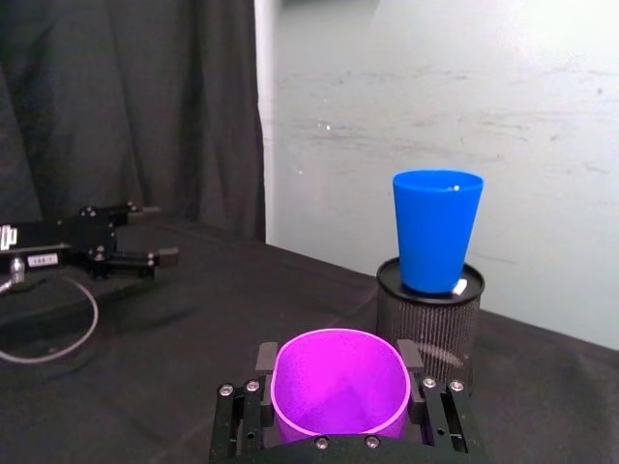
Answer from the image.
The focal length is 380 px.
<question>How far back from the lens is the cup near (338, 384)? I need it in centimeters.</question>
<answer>17.0 cm.</answer>
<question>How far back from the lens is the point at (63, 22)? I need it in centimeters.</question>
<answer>67.1 cm.</answer>
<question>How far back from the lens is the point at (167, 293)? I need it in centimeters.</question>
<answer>49.7 cm.</answer>
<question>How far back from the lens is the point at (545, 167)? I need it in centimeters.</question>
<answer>63.1 cm.</answer>
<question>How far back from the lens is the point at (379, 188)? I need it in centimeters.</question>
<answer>84.0 cm.</answer>
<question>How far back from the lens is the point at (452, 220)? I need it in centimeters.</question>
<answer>25.3 cm.</answer>
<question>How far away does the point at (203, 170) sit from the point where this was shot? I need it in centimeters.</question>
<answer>93.6 cm.</answer>
